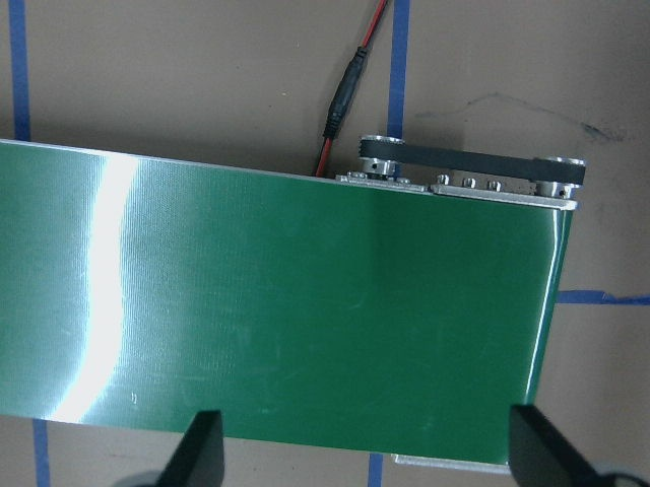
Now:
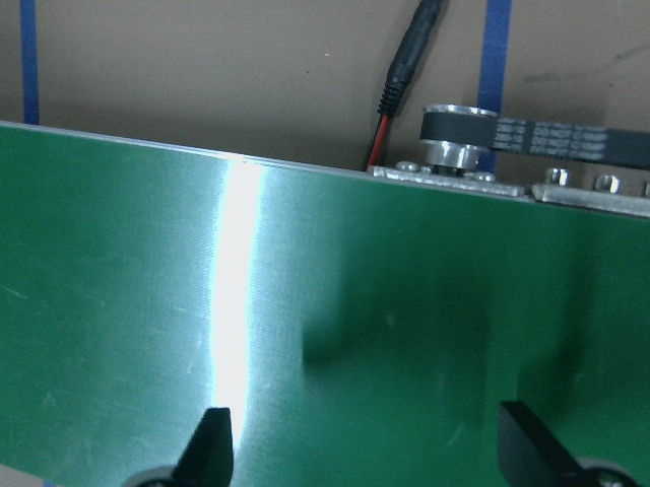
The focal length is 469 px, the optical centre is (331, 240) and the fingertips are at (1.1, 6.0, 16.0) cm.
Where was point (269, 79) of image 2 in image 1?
[240, 110]
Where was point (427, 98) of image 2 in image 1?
[354, 127]
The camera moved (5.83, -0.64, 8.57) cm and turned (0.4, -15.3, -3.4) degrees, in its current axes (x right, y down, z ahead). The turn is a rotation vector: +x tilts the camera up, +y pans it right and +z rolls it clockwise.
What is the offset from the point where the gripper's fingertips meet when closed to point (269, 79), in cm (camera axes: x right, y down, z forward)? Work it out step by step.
Same point in image 1: (240, 110)
Lens distortion: small
Without the rotation = (240, 110) rotated by (-0.4, 15.3, 3.4) degrees = (374, 114)
Disparity in x = 374 - 269 = 105 px
Pixels from centre = 374 - 331 = 43 px
Depth = (focal length * move right - pixels from centre * move ahead) / disparity = (469 * 5.83 - 43 * 8.57) / 105 = (2734.27 - 368.51) / 105 = 2365.76 / 105 = 22.5 cm
Right of the camera = (x - centre x) * depth / focal length = (269 - 331) * 22.5 / 469 = -3.0 cm
Down from the camera = (y - centre y) * depth / focal length = (79 - 240) * 22.5 / 469 = -7.7 cm
From the fingertips = (right, down, depth) - fingertips = (-3.0, -7.7, 22.5) - (1.1, 6.0, 16.0) = (-4.1, -13.7, 6.5) cm
Between the fingers? no
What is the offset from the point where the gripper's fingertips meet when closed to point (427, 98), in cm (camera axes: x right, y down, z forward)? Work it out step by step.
Same point in image 1: (354, 127)
Lens distortion: small
Without the rotation = (354, 127) rotated by (-0.4, 15.3, 3.4) degrees = (491, 130)
Disparity in x = 491 - 427 = 64 px
Pixels from centre = 491 - 331 = 160 px
Depth = (focal length * move right - pixels from centre * move ahead) / disparity = (469 * 5.83 - 160 * 8.57) / 64 = (2734.27 - 1371.2) / 64 = 1363.07 / 64 = 21.3 cm
Right of the camera = (x - centre x) * depth / focal length = (427 - 331) * 21.3 / 469 = 4.4 cm
Down from the camera = (y - centre y) * depth / focal length = (98 - 240) * 21.3 / 469 = -6.4 cm
From the fingertips = (right, down, depth) - fingertips = (4.4, -6.4, 21.3) - (1.1, 6.0, 16.0) = (3.3, -12.4, 5.3) cm
Between the fingers? no
